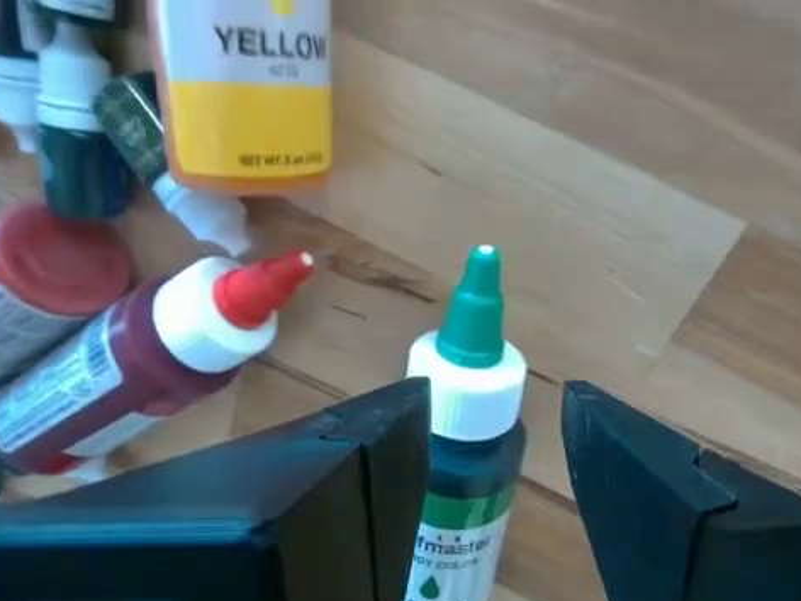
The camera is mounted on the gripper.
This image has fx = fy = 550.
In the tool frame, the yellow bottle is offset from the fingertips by 2 in left, 2 in up and 1 in forward.
